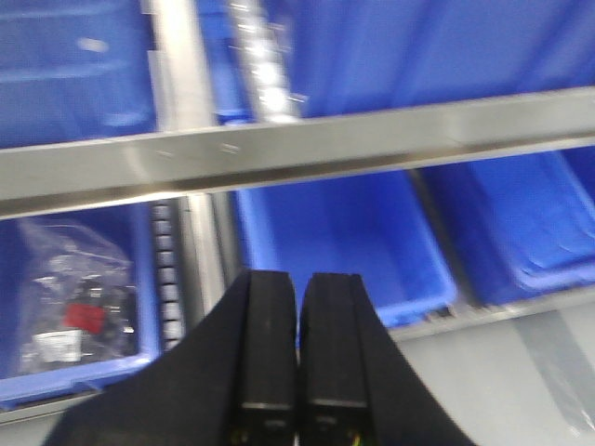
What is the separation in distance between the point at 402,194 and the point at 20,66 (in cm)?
72.5

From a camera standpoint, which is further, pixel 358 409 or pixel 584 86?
pixel 584 86

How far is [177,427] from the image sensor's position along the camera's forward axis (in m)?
0.063

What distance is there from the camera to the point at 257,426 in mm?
78

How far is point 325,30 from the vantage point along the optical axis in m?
0.340

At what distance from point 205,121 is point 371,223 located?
69.9 cm

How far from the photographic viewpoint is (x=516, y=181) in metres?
0.877

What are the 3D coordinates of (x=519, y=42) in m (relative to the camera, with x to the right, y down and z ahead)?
(0.187, -0.130, 0.373)

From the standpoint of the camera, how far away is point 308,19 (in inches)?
13.57

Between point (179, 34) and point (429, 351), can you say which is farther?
point (429, 351)

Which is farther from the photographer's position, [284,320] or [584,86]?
[584,86]

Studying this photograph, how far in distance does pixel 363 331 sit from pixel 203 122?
0.320 meters

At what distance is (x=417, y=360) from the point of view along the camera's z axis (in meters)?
1.094

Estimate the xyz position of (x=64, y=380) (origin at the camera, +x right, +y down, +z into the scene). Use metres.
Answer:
(-0.298, 0.238, 0.621)

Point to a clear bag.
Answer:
(75,297)

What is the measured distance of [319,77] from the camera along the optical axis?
37.2 cm

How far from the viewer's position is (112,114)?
0.354 meters

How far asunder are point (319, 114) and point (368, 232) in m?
0.647
